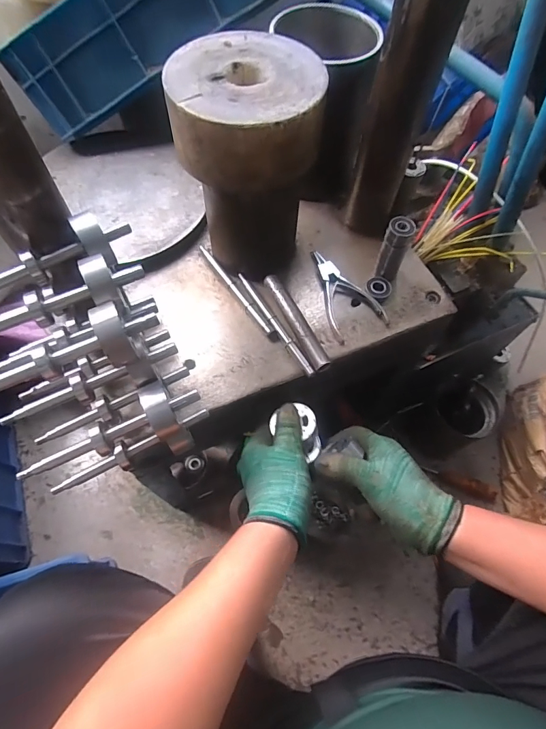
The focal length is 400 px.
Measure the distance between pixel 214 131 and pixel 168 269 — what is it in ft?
0.73

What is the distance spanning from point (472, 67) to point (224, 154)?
45.8cm

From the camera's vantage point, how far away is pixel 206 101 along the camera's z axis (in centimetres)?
33.9

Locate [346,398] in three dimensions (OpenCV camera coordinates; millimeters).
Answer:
(147, 69, 807)

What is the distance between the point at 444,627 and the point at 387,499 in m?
0.49

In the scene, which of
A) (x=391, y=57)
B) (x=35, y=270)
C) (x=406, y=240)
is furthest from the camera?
(x=406, y=240)

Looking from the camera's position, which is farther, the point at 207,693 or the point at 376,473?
the point at 376,473

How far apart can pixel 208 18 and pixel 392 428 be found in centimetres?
76.9

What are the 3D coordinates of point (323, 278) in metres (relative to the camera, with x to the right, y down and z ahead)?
(0.065, -0.112, 0.520)

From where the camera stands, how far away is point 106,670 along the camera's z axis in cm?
29.1

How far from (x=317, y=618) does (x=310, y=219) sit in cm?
69.3

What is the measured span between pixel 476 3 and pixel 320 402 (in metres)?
1.12

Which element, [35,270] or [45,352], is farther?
[35,270]

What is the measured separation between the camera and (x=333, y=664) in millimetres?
705

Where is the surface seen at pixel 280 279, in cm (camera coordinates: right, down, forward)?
(1.0, -11.1, 52.4)

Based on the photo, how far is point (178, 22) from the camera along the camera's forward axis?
0.53 meters

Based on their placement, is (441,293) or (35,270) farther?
(441,293)

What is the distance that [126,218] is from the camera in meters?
0.54

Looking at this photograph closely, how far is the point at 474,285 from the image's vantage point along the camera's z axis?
0.65 metres

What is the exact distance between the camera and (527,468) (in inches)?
31.04

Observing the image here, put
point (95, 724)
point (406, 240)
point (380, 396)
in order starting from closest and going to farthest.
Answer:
1. point (95, 724)
2. point (406, 240)
3. point (380, 396)

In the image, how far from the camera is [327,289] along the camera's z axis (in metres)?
0.52

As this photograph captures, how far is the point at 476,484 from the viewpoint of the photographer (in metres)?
0.81
